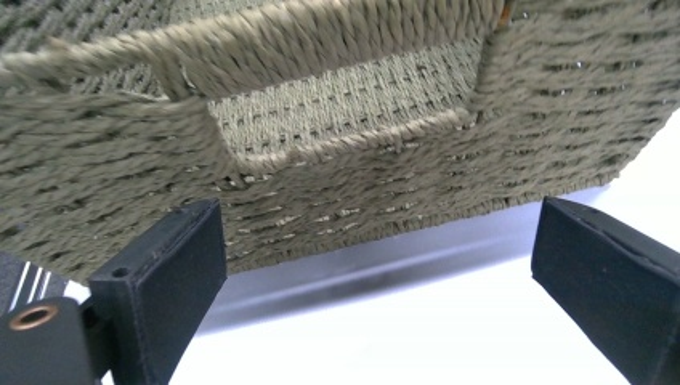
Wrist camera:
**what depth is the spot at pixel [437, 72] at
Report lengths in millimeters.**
245 millimeters

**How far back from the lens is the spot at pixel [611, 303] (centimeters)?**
6.9 centimeters

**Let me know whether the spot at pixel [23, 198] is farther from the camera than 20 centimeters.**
Nope

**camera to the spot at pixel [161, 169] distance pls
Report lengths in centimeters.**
10.7 centimeters

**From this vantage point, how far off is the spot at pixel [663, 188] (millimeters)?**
171 millimeters

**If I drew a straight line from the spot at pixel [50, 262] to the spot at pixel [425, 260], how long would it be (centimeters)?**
15.4 centimeters

